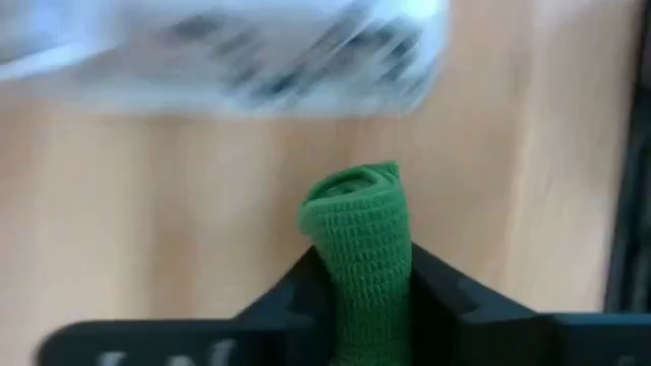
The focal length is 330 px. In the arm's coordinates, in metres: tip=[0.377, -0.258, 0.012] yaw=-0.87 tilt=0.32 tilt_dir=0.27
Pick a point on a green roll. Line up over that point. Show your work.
Green roll: at (360, 243)
Spot straight below the gripper: (358, 243)
Gap right in the image ≈ -0.006 m
Gap up in the image ≈ 0.007 m
Image right, in the arm's axes = (cos(yaw), sin(yaw)) = (cos(-0.87), sin(-0.87)) = (0.645, -0.764)
Image up, in the arm's axes = (-sin(yaw), cos(yaw)) = (0.764, 0.645)
Move = gap right × image right + gap up × image up = -0.006 × (0.645, -0.764) + 0.007 × (0.764, 0.645) = (0.001, 0.009) m
Target = tip + move = (0.377, -0.258) + (0.001, 0.009) = (0.378, -0.249) m
Length of the move = √(0.001² + 0.009²) = 0.009 m
Lined up before moving (within 0.02 m)? 0.009 < 0.02, so yes
